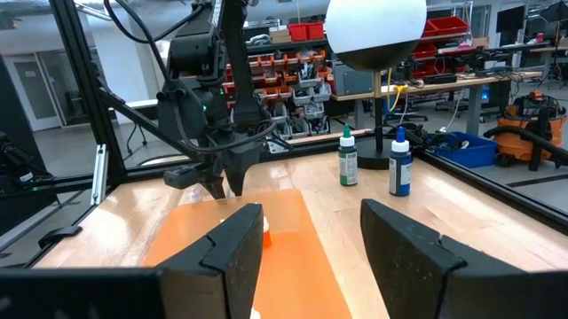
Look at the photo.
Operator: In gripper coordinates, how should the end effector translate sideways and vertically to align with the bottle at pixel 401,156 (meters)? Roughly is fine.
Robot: right by 0.18 m, down by 0.11 m
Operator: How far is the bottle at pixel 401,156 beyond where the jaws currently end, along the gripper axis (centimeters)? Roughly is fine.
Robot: ~35 cm
